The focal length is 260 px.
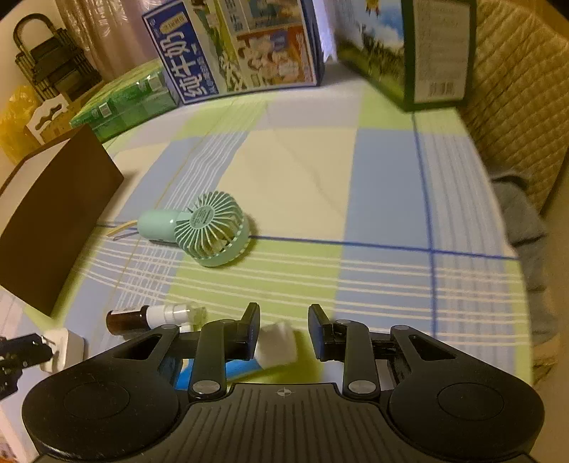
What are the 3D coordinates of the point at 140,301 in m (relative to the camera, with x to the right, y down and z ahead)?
(-0.140, 0.053, 0.230)

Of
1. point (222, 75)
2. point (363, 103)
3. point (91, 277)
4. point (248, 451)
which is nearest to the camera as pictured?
point (248, 451)

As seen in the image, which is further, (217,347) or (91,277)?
(91,277)

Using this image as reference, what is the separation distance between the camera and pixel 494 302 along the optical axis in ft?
0.522

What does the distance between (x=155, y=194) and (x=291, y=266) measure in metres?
0.217

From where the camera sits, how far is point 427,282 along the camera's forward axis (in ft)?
0.604

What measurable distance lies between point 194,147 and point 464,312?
0.385m

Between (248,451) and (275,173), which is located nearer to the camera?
(248,451)

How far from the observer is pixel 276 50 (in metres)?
0.343

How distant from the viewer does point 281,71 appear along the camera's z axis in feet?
1.237

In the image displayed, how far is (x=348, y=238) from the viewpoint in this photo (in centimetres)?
22.2

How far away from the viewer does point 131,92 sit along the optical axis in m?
0.413

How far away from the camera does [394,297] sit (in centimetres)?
18.5

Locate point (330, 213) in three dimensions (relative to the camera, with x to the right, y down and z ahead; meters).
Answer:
(0.042, -0.031, 0.240)

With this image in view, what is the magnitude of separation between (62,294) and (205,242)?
9.59 inches

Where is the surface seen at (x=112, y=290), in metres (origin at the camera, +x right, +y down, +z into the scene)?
(-0.188, 0.048, 0.245)

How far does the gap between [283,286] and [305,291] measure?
1.8 cm

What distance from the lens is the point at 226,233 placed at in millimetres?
216

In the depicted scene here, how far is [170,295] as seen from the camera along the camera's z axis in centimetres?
22.7

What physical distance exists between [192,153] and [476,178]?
0.365 metres

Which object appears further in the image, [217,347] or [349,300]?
[349,300]

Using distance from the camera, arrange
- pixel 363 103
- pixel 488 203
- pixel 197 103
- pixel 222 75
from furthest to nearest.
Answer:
pixel 197 103
pixel 222 75
pixel 363 103
pixel 488 203

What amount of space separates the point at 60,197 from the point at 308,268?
32.5 centimetres
